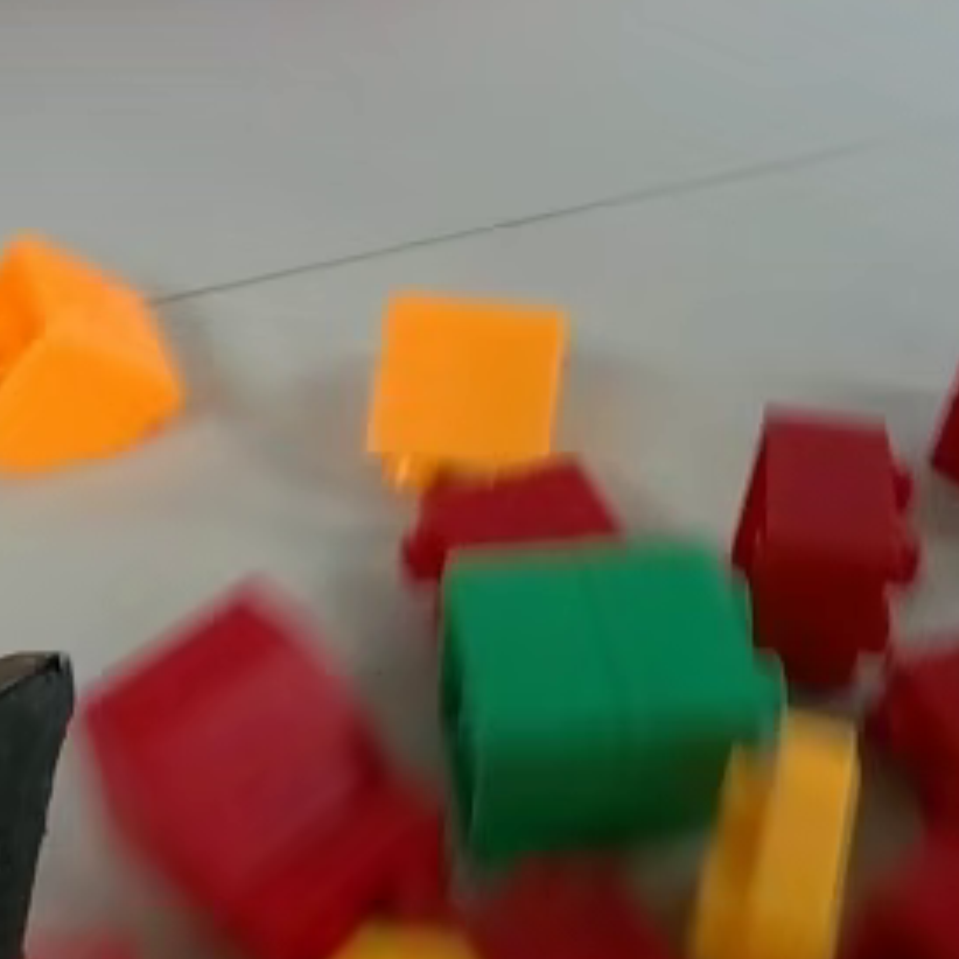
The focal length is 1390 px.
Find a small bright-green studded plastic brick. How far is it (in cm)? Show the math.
Position in the image: (614, 680)
Edge pixels: (596, 546), (629, 842)
Span in pixels = √((629 − 596)² + (842 − 546)²) = 298 px
Actual span ≈ 4.3 cm
Distance from the camera = focal length × actual span ÷ span in pixels = 1390 × 4.3 ÷ 298 = 20.1 cm
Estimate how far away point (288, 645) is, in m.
0.194
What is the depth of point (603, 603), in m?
0.194
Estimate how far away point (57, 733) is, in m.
0.100
